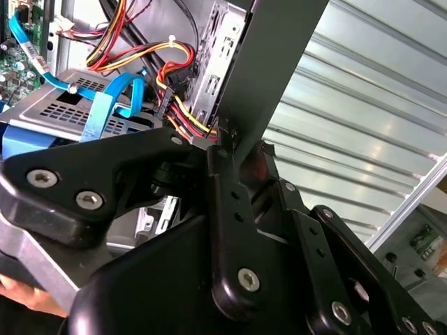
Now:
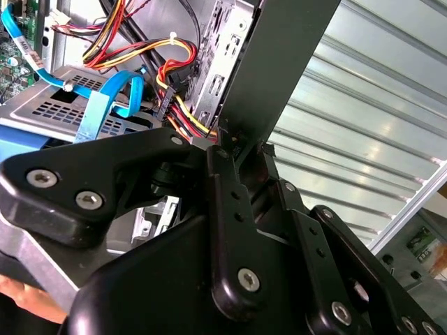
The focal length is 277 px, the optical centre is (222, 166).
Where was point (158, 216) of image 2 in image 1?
[160, 211]
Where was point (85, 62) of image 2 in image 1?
[88, 65]
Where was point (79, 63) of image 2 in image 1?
[83, 66]
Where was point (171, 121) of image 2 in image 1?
[171, 120]
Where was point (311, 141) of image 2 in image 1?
[308, 139]
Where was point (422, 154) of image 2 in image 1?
[419, 151]
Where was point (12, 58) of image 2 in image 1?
[19, 63]
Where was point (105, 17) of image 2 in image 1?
[107, 22]
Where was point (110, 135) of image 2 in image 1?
[113, 134]
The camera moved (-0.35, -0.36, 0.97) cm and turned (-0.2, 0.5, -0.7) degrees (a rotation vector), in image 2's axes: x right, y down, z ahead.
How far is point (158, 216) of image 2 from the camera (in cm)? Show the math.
In image 1: (160, 211)
Lens distortion: small
Corrected for the turn = (160, 211) rotated by (0.2, -0.5, 0.7) degrees = (157, 209)
Disparity in y = 209 - 216 = -7 px, too small to triangulate
Depth ≈ 21.8 cm
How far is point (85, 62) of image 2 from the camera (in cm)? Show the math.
In image 1: (88, 65)
Lens distortion: small
Corrected for the turn = (88, 65) rotated by (0.2, -0.5, 0.7) degrees = (86, 62)
Disparity in x = 86 - 85 = 1 px, too small to triangulate
Depth ≈ 23.3 cm
